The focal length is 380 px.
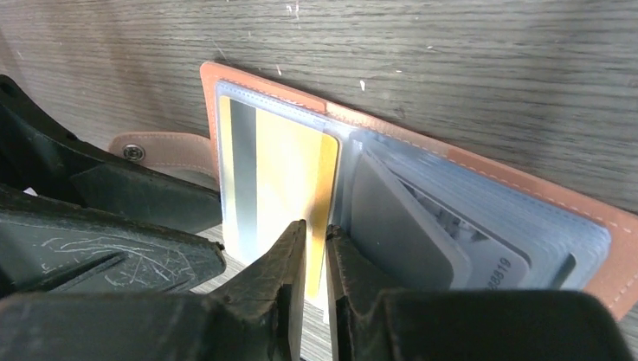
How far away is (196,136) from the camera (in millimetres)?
179

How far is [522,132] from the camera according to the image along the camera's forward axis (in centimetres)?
9.7

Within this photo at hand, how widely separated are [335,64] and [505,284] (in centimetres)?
8.6

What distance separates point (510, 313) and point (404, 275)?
0.09 meters

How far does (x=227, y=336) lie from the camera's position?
1.65 inches

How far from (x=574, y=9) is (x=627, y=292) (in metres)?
0.07

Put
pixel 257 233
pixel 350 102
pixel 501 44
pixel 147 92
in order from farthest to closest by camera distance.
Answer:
pixel 147 92 → pixel 257 233 → pixel 350 102 → pixel 501 44

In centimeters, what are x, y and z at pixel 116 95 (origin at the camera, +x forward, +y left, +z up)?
(21.6, 11.7, 4.9)

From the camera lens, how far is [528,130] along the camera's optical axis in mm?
96

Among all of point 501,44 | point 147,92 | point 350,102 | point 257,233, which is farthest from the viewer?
point 147,92

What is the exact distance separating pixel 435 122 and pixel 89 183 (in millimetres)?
150

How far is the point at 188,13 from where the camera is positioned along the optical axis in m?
0.15

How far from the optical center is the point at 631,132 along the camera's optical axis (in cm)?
8.4

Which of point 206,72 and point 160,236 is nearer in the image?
point 160,236

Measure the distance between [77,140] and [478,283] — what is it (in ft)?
0.59

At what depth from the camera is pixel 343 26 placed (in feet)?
0.37

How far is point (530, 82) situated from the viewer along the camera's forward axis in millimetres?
91

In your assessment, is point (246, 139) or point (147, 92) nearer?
point (246, 139)

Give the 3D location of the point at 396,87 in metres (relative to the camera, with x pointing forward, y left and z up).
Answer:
(0.113, -0.023, 0.028)

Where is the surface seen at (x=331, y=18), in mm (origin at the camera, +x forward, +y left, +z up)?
(115, -4, 50)

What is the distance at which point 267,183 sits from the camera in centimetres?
15.6

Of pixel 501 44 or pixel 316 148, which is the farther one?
pixel 316 148

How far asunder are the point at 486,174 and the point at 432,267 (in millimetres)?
33
